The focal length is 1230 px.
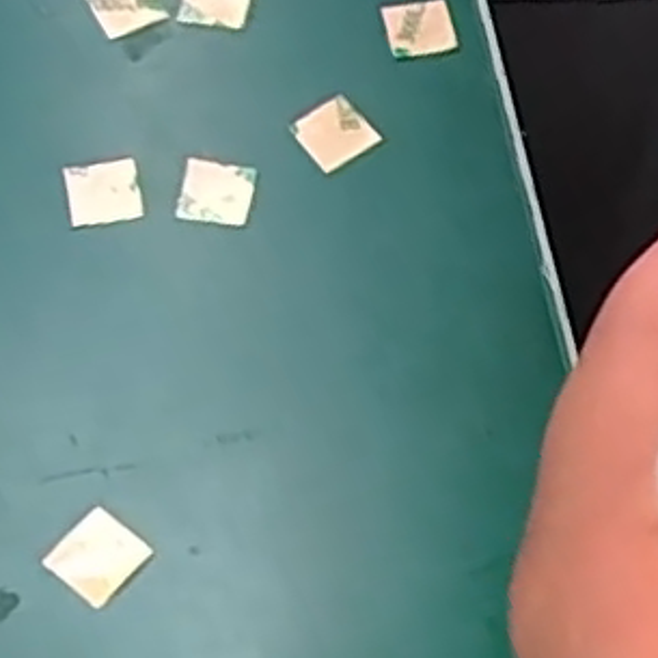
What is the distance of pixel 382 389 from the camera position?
0.258 m

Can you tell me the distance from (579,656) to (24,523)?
182mm

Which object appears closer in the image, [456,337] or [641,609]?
[641,609]

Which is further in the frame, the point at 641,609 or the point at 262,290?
the point at 262,290

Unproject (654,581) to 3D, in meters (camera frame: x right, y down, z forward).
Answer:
(0.022, 0.017, 0.080)

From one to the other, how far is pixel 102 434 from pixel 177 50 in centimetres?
9.7

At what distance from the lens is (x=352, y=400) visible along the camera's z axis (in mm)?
257

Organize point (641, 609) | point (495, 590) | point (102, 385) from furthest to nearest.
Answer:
point (102, 385)
point (495, 590)
point (641, 609)

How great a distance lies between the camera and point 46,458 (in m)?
0.254

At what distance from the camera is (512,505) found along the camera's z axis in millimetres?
242

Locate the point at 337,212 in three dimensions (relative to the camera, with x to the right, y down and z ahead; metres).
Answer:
(0.002, -0.025, 0.277)

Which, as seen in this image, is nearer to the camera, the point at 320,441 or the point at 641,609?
the point at 641,609

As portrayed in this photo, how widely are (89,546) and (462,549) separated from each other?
73 mm

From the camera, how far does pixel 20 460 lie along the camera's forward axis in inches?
10.01

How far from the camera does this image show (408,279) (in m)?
0.270

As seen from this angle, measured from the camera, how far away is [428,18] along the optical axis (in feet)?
0.984

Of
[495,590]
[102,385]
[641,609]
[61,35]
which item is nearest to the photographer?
[641,609]

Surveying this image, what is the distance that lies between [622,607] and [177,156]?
215 millimetres

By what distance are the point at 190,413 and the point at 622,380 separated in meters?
0.170

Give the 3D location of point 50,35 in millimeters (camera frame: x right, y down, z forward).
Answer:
(-63, -67, 303)

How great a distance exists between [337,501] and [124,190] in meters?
0.086

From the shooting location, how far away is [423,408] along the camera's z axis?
0.254 meters

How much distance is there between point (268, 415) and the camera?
0.255 meters
